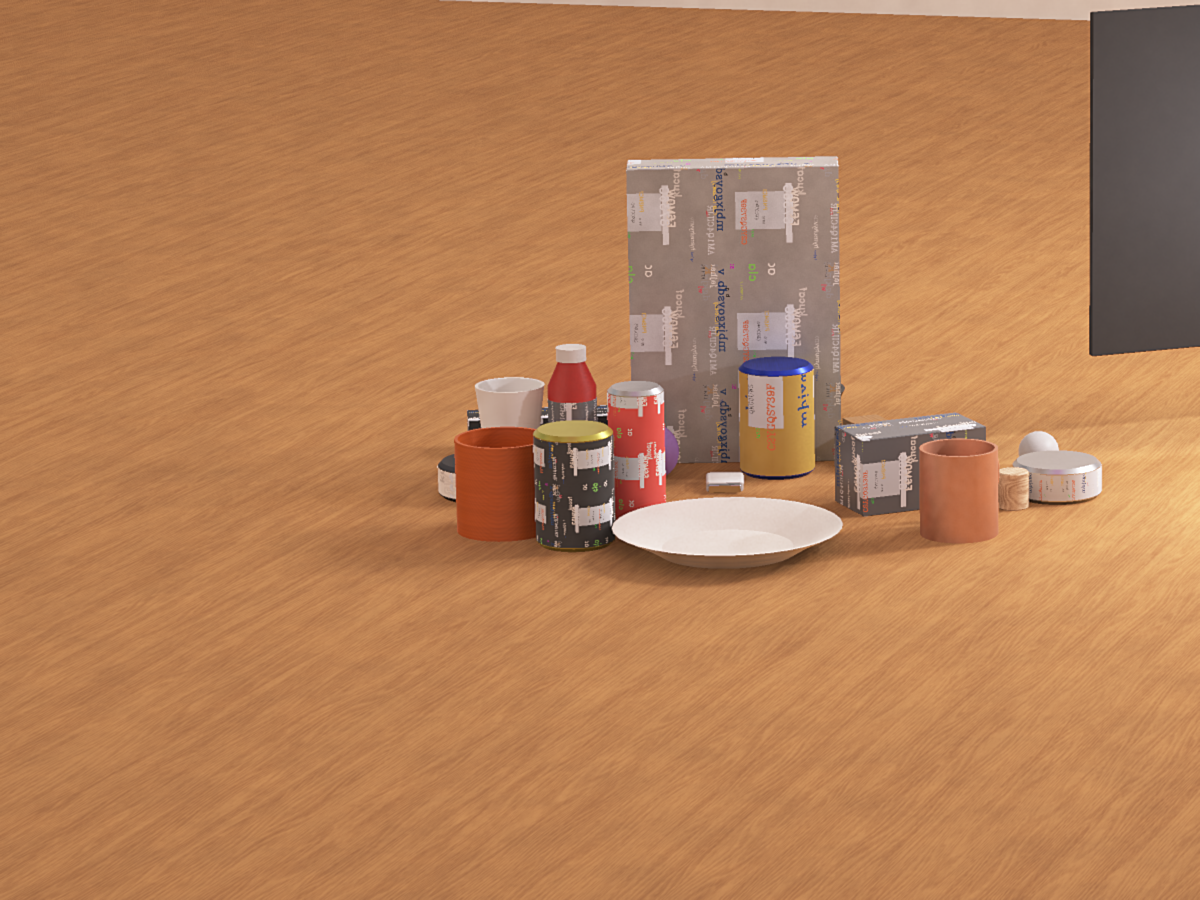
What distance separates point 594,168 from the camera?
590.1 centimetres

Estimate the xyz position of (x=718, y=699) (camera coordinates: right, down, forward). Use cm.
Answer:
(9.7, 20.3, 339.8)

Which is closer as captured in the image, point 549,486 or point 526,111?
point 549,486

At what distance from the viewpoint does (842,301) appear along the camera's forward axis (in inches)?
194.90

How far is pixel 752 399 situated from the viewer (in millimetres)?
4096

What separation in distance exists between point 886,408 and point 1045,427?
0.617 feet

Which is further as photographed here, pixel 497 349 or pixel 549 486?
pixel 497 349

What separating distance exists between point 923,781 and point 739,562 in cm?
62.7

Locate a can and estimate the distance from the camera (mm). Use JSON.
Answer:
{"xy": [637, 444], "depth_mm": 3910}

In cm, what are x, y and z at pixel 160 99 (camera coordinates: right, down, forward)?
(-69.9, -55.7, 663.3)

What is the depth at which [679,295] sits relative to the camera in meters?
4.144

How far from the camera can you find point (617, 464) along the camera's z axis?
3.922 meters

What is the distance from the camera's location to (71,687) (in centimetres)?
347.6

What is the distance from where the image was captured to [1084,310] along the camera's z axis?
4.866 m

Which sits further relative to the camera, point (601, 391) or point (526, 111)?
point (526, 111)

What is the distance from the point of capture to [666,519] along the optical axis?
12.836 feet

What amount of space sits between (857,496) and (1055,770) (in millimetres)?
804

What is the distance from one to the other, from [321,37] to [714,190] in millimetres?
3259
